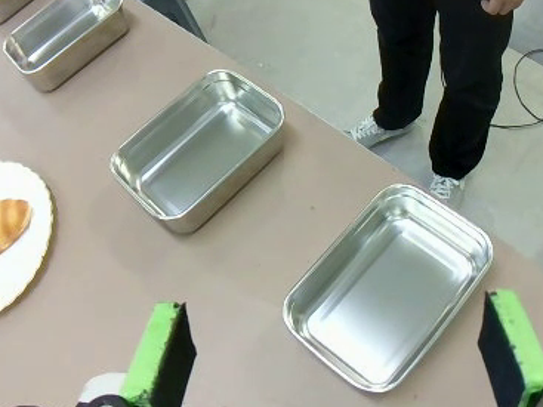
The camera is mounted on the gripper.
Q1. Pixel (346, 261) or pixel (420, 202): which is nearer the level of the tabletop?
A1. pixel (346, 261)

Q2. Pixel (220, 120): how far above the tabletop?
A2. 0.0 centimetres

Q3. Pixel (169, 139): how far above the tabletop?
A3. 1.6 centimetres

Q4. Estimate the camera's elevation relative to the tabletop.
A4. 51.0 centimetres

